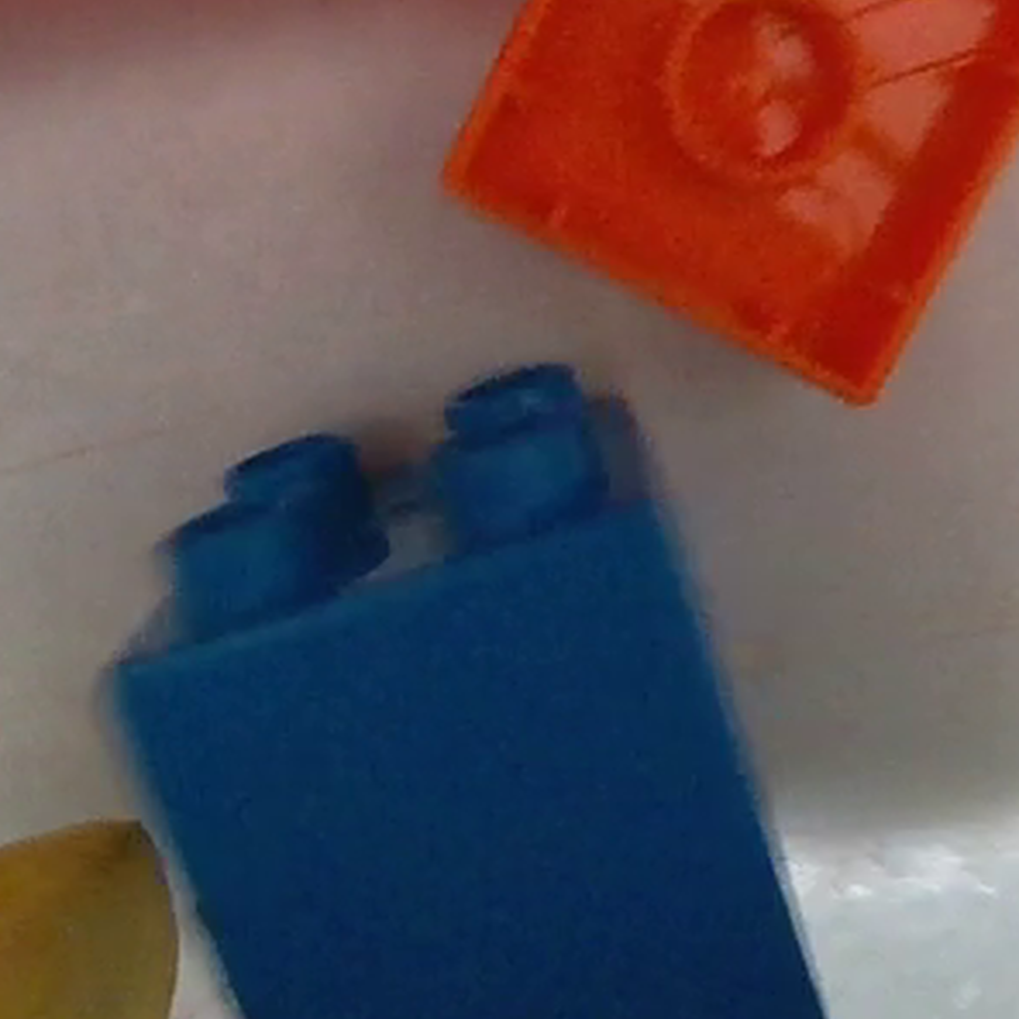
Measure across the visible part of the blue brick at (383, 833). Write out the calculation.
True size ≈ 3.1 cm
Endpoints: (191, 897), (734, 719)
Size in pixels = √((734 − 191)² + (897 − 719)²) = 571 px
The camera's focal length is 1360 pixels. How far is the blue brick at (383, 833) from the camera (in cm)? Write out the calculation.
Distance from the camera = focal length × true size / size in pixels = 1360 × 3.1 / 571 = 7.4 cm
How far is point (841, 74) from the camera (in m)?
0.087
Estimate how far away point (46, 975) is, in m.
0.076
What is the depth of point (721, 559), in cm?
10.5
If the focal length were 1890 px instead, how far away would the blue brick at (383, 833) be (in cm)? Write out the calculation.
Distance from the camera = focal length × true size / size in pixels = 1890 × 3.1 / 571 = 10.3 cm
